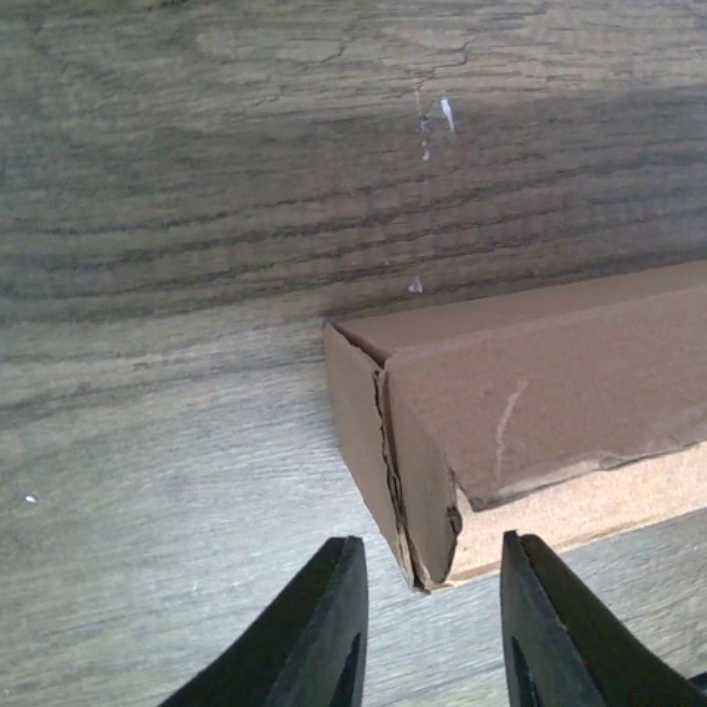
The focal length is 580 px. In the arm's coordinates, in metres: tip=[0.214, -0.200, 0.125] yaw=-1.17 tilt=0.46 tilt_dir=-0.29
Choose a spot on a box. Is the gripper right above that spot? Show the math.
Box: pixel (578, 413)
Where the gripper would land: (356, 457)
Gap right in the image ≈ 0.031 m
Gap up in the image ≈ 0.023 m
Image right, in the arm's axes = (cos(yaw), sin(yaw)) = (cos(-1.17), sin(-1.17)) = (0.390, -0.921)
Image up, in the arm's axes = (-sin(yaw), cos(yaw)) = (0.921, 0.390)
Move = gap right × image right + gap up × image up = 0.031 × (0.390, -0.921) + 0.023 × (0.921, 0.390) = (0.033, -0.020) m
New position = tip + move = (0.214, -0.200) + (0.033, -0.020) = (0.247, -0.220) m
Length of the move = √(0.033² + (-0.020)²) = 0.039 m
Lined up (within 0.02 m)? 0.039 ≥ 0.02, so no
